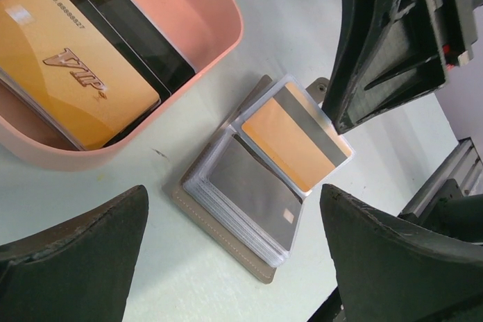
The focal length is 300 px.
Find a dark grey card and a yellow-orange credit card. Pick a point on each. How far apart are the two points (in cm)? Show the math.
Dark grey card: pixel (242, 179), depth ≈ 22.1 cm
Yellow-orange credit card: pixel (30, 30), depth ≈ 15.1 cm
Difference across the image ≈ 13.6 cm
Depth difference = 22.1 − 15.1 = 7.0 cm
Straight-line distance = √(difference across the image² + depth difference²) = √(13.6² + 7.0²) = 15.3 cm
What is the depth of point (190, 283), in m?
0.194
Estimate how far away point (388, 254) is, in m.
0.084
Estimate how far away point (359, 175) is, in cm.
34.7
